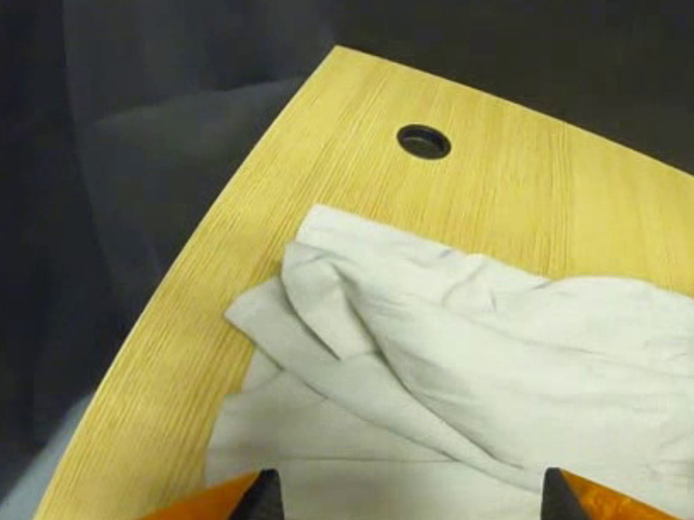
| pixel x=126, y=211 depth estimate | 71cm. |
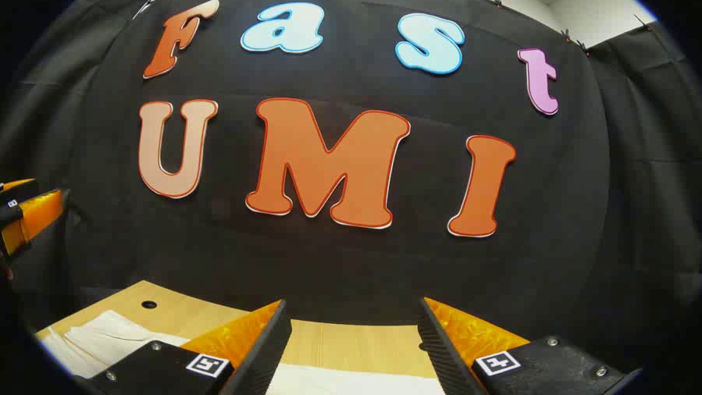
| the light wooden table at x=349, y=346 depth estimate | 57cm. |
